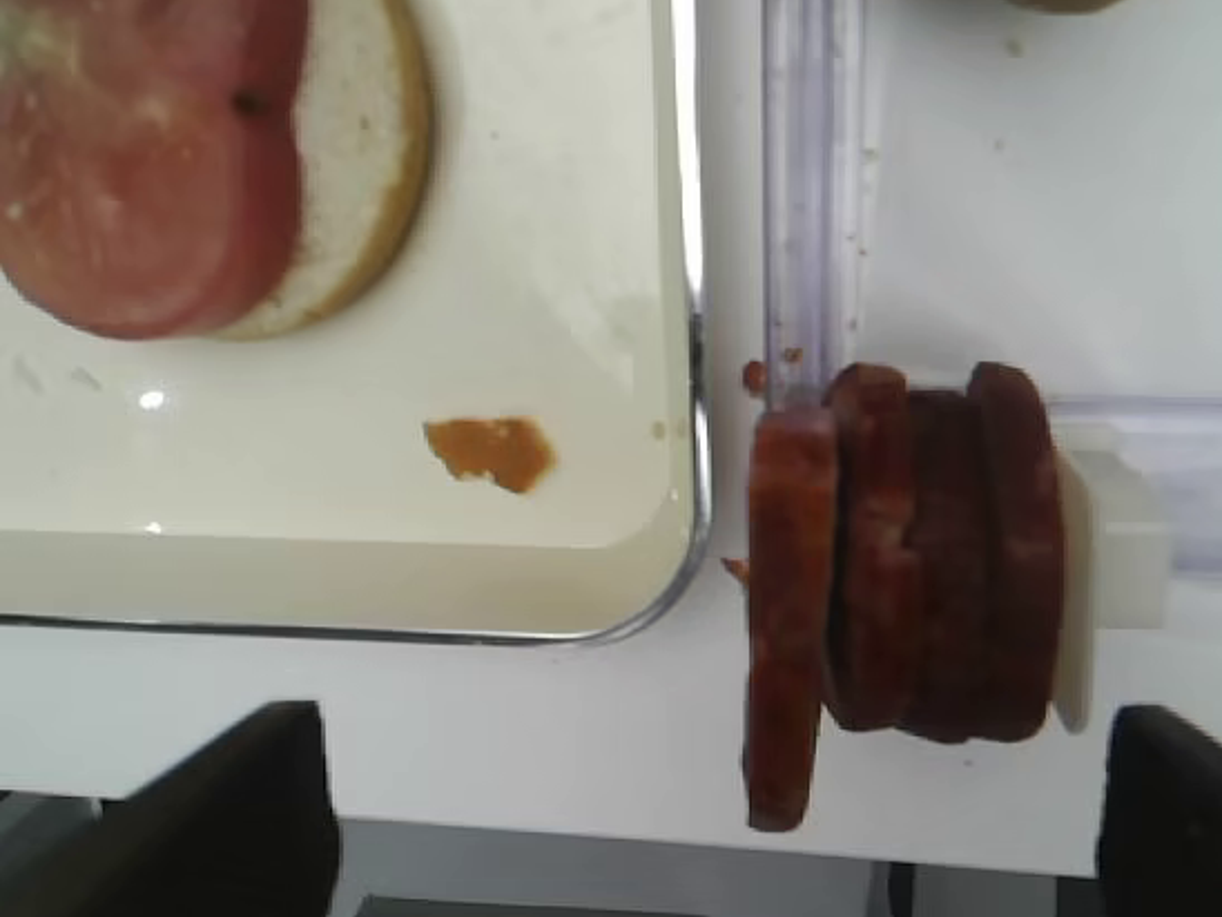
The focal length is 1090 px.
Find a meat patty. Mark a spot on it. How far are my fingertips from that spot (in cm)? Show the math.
Where the fingertips would meet: pixel (718, 789), depth ≈ 11.9 cm
Meat patty: pixel (794, 442), depth ≈ 15.0 cm
Forward = object depth − fingertip depth = 15.0 − 11.9 = 3.1 cm
Right of the fingertips ≈ 1.1 cm
Down from the fingertips ≈ -3.9 cm
Total distance = √(forward² + right² + down²) = √(3.1² + 1.1² + (-3.9)²) = 5.1 cm
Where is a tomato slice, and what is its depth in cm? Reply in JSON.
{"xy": [150, 170], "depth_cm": 18.6}
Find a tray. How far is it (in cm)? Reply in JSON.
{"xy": [195, 483], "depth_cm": 23.1}
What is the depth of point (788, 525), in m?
0.140
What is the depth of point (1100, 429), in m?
0.201
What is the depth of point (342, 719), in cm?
24.8
